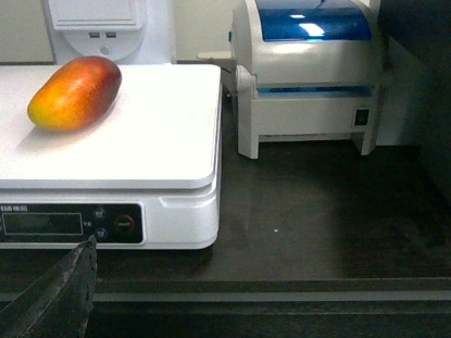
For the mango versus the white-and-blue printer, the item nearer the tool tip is the mango.
